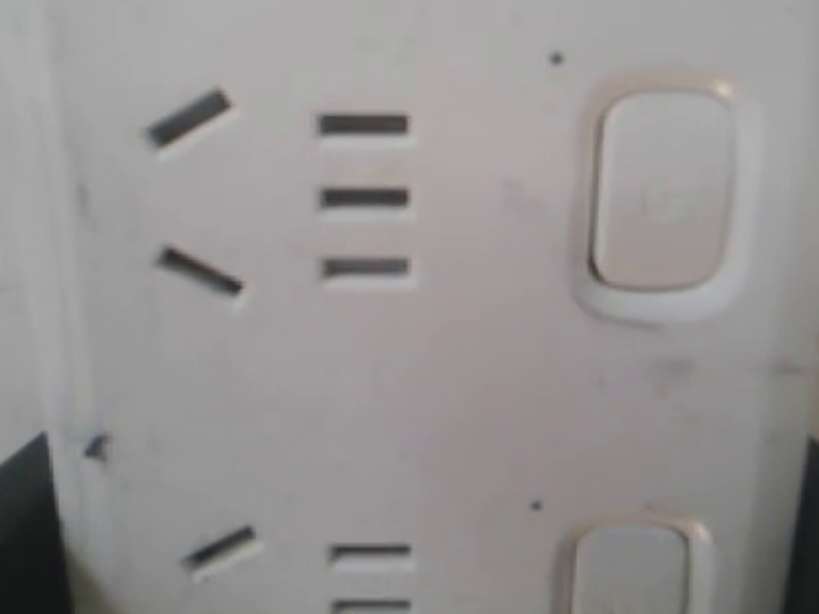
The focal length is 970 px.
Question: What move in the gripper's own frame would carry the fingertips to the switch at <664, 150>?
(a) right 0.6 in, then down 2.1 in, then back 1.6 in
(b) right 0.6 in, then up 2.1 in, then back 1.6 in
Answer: b

